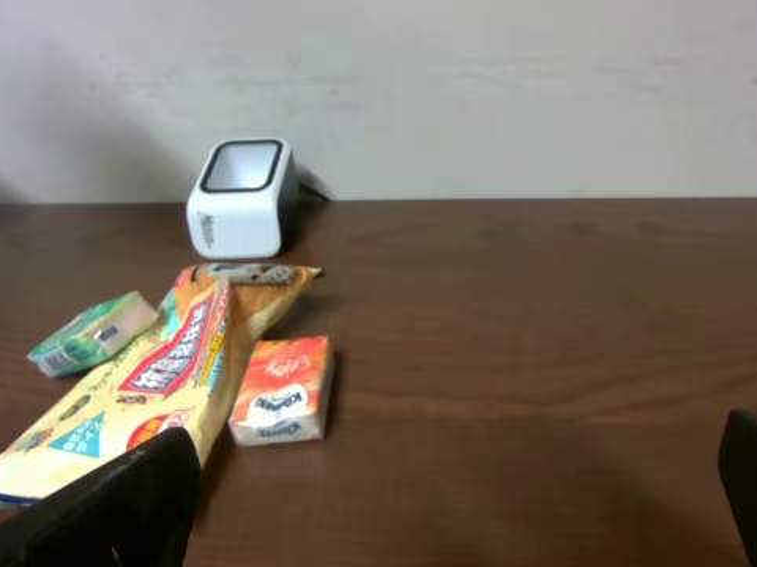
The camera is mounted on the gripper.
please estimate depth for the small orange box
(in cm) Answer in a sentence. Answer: The depth of the small orange box is 28.8 centimetres.
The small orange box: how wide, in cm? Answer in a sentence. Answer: For the small orange box, the width is 5.3 centimetres.
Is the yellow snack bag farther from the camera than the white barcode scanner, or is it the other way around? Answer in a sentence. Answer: Comparing the yellow snack bag with the white barcode scanner, the object at greater depth is the white barcode scanner.
